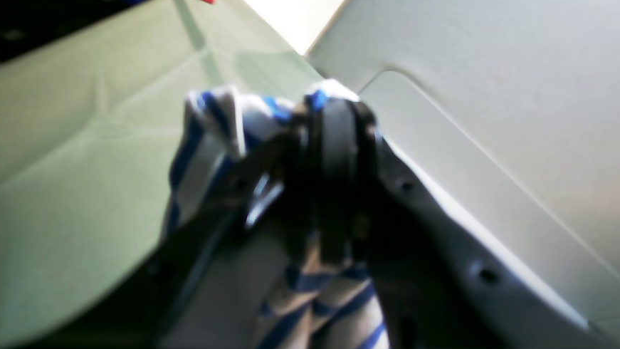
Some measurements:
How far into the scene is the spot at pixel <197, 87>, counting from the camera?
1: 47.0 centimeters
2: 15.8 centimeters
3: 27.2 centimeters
1
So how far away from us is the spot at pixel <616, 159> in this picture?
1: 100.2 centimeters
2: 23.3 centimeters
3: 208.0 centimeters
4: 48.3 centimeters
4
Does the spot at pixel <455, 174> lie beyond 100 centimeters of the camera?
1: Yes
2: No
2
